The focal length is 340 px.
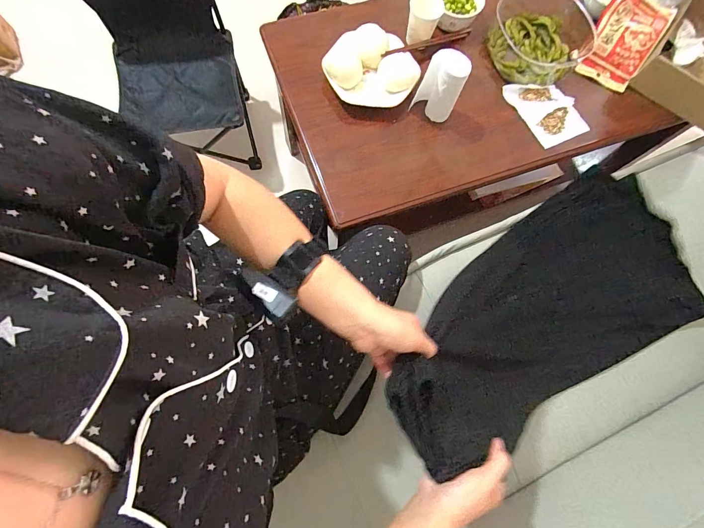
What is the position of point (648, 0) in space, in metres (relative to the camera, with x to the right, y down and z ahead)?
(0.653, -0.580, 0.750)

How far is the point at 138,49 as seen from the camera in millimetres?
913

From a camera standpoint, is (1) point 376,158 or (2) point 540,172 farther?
(2) point 540,172

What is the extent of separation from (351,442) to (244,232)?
1.619ft

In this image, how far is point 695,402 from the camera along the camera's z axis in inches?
25.52

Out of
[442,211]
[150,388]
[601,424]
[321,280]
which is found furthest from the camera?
[442,211]

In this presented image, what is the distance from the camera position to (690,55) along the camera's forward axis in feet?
2.572

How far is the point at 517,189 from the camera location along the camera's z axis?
1031 mm

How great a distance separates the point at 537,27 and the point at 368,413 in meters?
0.948

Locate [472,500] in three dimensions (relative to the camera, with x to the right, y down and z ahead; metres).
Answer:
(0.126, 0.248, 0.358)

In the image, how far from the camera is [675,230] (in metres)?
0.674

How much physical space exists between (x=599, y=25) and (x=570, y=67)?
0.155 metres

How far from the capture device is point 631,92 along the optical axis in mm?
786

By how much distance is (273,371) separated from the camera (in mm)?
473

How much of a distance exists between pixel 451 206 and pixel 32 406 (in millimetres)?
998

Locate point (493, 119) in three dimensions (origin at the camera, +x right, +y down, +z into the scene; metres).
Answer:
(0.315, -0.322, 0.756)

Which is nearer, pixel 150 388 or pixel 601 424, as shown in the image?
pixel 150 388

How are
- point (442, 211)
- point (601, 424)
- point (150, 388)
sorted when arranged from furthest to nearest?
1. point (442, 211)
2. point (601, 424)
3. point (150, 388)

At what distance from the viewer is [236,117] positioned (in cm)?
90.1

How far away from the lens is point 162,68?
3.101 ft

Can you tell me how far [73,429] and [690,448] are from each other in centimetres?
82.4

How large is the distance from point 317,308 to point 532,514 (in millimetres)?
518
